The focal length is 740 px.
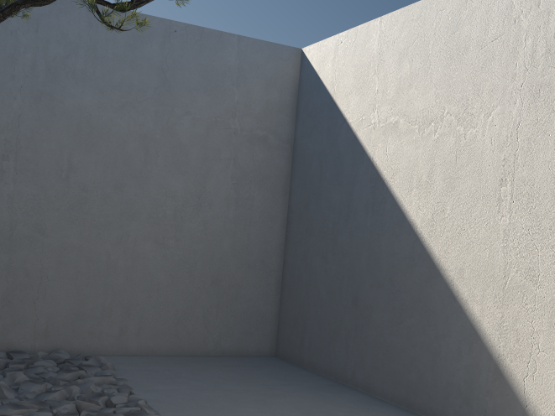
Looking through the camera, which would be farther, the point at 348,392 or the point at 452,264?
the point at 348,392

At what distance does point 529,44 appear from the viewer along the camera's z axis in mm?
4157

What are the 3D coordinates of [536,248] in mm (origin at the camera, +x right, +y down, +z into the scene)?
(1388, 218, 3937)

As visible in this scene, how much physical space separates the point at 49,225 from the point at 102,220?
1.33 ft

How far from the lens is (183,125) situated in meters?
6.22

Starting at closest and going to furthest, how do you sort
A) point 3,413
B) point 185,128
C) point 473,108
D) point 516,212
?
1. point 3,413
2. point 516,212
3. point 473,108
4. point 185,128

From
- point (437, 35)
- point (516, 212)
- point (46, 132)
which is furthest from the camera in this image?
point (46, 132)

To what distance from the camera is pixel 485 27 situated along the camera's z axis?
177 inches

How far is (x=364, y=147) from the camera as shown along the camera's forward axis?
18.3 feet

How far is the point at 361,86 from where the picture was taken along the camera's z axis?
18.8 ft

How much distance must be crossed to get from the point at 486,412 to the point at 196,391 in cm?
187

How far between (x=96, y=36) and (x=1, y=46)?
71 cm

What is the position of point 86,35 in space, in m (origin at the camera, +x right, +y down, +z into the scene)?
(-1.48, -1.33, 5.88)

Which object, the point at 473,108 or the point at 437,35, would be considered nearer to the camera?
the point at 473,108

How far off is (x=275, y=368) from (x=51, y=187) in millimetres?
2258

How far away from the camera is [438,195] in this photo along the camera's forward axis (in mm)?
4736

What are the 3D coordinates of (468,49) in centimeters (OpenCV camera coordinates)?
(118, -98, 462)

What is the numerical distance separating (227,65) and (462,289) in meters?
3.01

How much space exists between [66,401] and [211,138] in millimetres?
2794

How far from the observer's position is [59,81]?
5.79 meters

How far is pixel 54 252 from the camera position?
5761 mm

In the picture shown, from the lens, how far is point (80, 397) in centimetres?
432
